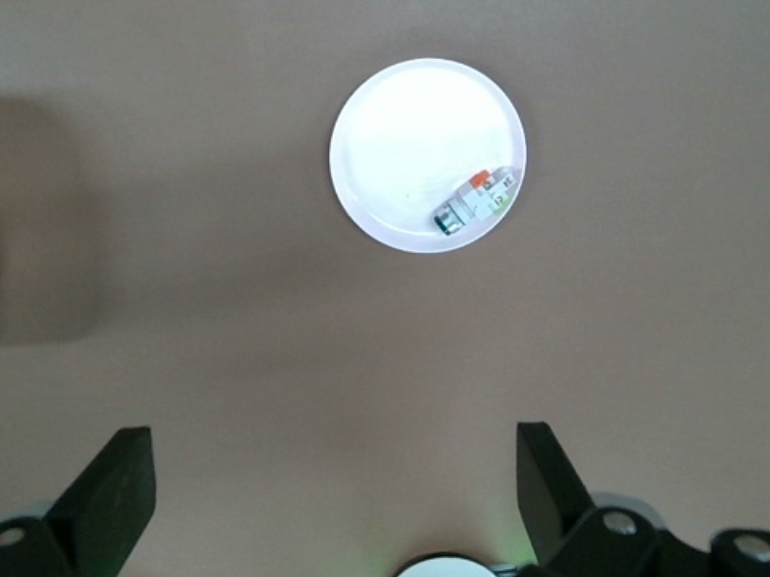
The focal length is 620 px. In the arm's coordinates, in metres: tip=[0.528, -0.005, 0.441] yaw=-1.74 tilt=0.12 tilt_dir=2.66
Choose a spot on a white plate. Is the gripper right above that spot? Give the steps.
White plate: at (427, 123)
Going straight down, the gripper lands at: (377, 167)
Gap right in the picture ≈ 0.048 m
Gap up in the picture ≈ 0.043 m
Picture right, in the arm's axes = (cos(yaw), sin(yaw)) = (cos(-1.74), sin(-1.74)) = (-0.168, -0.986)
Picture up, in the arm's axes = (-sin(yaw), cos(yaw)) = (0.986, -0.168)
Move = gap right × picture right + gap up × picture up = 0.048 × (-0.168, -0.986) + 0.043 × (0.986, -0.168) = (0.034, -0.055) m
Goal = tip + move = (0.528, -0.005) + (0.034, -0.055) = (0.562, -0.060) m
Distance to move = √(0.034² + (-0.055)²) = 0.065 m
Lined up (within 0.02 m)? 0.065 ≥ 0.02, so no
